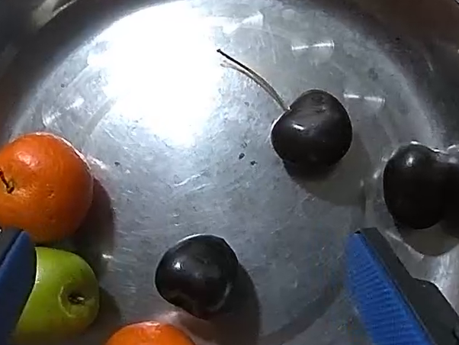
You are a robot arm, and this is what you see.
When you look at this picture and think about how far things are from the camera, which would you say is nearer, the steel bowl or the dark cherry seen at column 195, row 275?
=> the dark cherry
Any idea how wide the dark cherry seen at column 195, row 275 is?
=> 0.025 m
dist the dark cherry seen at column 195, row 275 to the steel bowl seen at column 97, row 44?
=> 0.107 m
